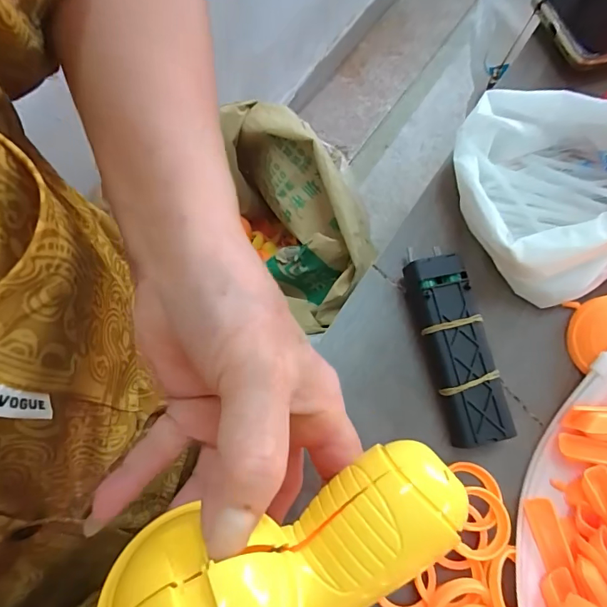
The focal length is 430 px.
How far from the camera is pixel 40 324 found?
0.153 m

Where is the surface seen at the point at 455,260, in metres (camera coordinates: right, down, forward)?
(0.087, -0.024, 0.253)

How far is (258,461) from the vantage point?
110 mm

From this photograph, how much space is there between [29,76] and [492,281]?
0.897ft

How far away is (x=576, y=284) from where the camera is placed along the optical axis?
25.9 centimetres

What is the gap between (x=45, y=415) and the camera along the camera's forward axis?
0.526 ft

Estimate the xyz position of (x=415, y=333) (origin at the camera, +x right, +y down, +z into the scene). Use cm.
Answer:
(6.7, 2.0, 26.1)

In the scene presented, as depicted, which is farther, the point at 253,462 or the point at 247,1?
the point at 247,1

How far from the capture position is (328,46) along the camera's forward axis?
1.185 meters

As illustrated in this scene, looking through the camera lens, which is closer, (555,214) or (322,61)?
(555,214)

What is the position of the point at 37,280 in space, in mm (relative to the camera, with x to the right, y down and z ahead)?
(-91, -7, 141)

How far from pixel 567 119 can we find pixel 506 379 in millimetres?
159

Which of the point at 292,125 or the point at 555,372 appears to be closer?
the point at 555,372

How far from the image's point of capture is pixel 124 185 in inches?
6.37

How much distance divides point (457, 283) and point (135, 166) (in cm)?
17.9

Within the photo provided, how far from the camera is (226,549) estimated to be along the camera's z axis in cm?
10.9

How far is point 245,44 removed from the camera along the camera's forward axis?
96.3cm

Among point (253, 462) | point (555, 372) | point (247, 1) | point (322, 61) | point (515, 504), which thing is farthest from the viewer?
point (322, 61)

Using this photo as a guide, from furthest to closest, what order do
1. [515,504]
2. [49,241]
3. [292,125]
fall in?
1. [292,125]
2. [515,504]
3. [49,241]

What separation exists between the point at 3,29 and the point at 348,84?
130.7 cm

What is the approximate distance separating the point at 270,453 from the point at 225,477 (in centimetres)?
1.4

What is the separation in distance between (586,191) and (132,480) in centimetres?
29.3

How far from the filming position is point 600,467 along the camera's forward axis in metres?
0.229
